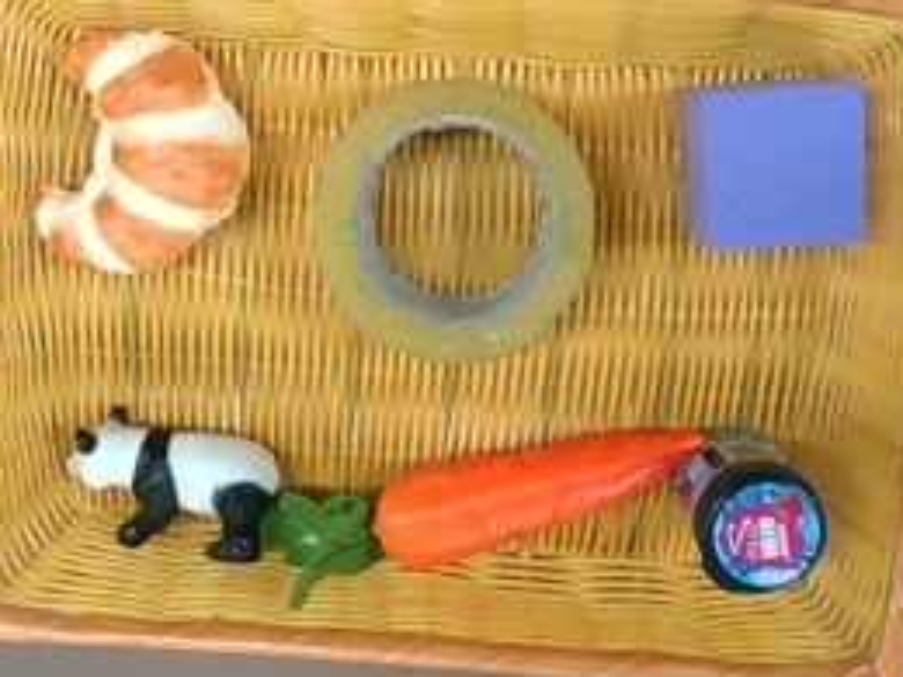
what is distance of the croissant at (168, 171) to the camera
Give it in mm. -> Estimated at 524 mm.
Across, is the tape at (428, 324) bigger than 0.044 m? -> Yes
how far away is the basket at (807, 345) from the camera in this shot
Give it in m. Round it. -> Its depth is about 0.58 m.
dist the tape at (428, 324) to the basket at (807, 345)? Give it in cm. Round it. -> The distance is about 17 cm.
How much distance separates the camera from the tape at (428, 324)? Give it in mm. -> It's 534 mm away.
